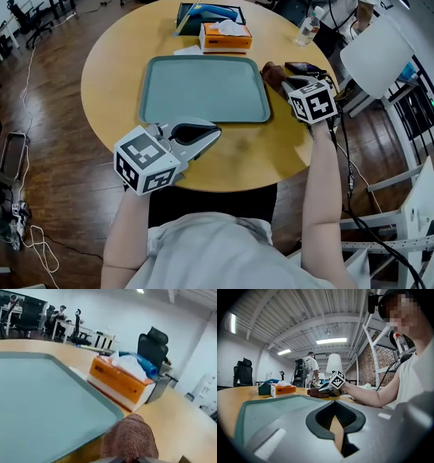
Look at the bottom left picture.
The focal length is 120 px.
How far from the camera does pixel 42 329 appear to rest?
13.437 ft

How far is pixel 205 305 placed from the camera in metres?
3.021

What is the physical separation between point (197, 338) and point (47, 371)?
4272 mm

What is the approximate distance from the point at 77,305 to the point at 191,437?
18.261 feet

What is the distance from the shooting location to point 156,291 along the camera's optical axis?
11.952 ft

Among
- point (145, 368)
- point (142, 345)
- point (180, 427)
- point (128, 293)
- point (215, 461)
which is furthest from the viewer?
point (128, 293)

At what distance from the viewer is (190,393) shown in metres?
3.302

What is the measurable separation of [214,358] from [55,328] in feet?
16.693

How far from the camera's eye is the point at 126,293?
4.053 metres

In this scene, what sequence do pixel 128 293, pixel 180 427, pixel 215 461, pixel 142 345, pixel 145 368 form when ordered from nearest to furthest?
1. pixel 215 461
2. pixel 180 427
3. pixel 145 368
4. pixel 142 345
5. pixel 128 293

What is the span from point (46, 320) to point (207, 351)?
17.037 feet

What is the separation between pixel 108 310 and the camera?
4.338 metres

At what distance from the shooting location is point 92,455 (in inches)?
5.61

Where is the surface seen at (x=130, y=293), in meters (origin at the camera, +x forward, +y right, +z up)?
(3.998, 0.658, 2.868)

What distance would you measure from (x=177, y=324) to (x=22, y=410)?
4340mm

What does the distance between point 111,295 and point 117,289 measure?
0.291 meters

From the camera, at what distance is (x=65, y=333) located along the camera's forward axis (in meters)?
4.076

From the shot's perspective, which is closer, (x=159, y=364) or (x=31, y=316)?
(x=159, y=364)

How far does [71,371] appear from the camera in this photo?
0.346 metres

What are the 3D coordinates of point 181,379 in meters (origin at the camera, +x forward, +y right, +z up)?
(3.466, 2.244, -0.061)

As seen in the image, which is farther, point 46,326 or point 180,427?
point 46,326

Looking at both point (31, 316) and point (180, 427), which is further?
point (31, 316)

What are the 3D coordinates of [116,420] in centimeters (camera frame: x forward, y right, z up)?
(22.8, 1.4, -8.4)
